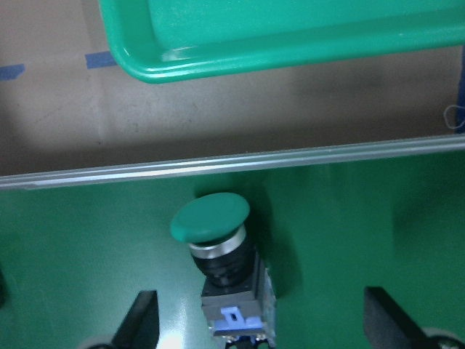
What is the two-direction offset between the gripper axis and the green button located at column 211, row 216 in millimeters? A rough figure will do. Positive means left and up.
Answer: [23, 37]
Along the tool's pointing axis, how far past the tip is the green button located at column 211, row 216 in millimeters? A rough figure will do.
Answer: 7
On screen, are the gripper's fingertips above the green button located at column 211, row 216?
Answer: no
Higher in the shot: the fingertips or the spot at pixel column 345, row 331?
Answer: the fingertips
